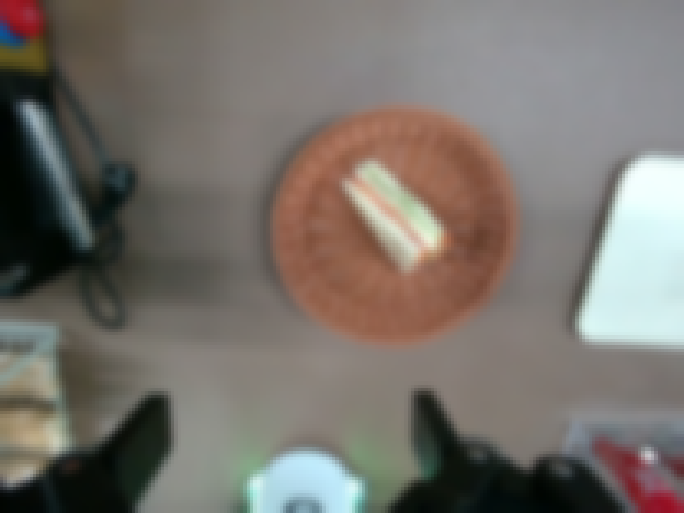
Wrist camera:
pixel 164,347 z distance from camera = 23.6 inches
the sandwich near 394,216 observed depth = 17.5 inches
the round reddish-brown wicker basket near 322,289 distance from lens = 21.5 inches
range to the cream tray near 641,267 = 22.6 inches
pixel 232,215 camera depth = 21.1 inches
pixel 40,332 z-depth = 22.9 inches
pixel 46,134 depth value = 16.0 inches
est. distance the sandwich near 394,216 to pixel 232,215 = 8.6 inches
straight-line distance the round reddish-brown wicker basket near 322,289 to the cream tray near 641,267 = 17.5 inches
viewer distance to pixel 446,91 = 19.4 inches
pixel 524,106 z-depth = 19.7 inches
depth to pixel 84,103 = 19.2 inches
